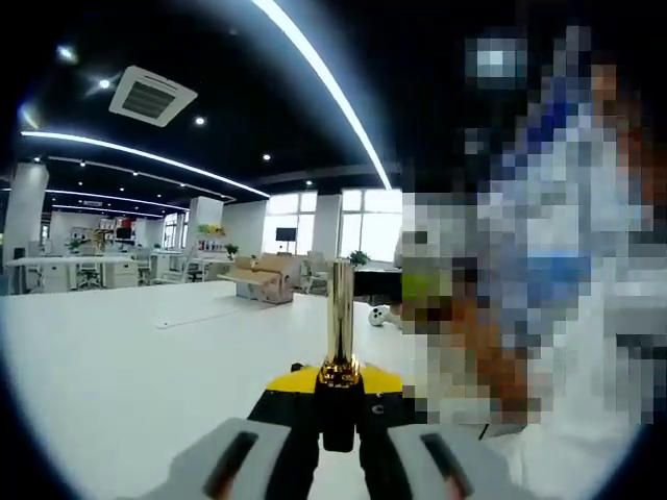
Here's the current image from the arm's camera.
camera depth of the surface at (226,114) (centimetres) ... 232.8
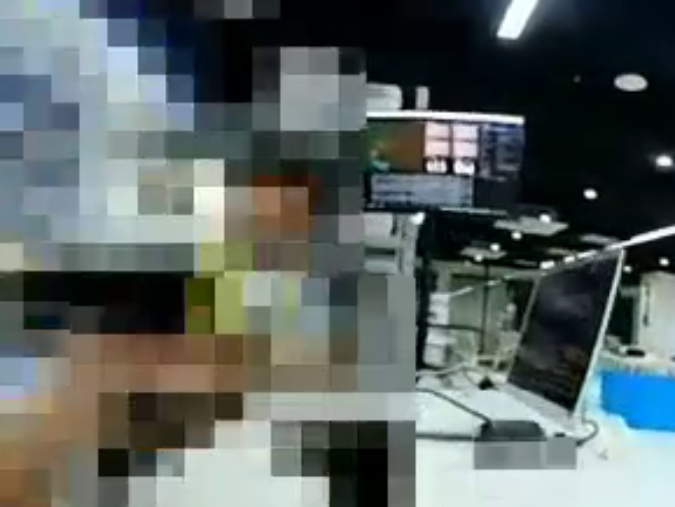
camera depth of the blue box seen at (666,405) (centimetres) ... 68.0
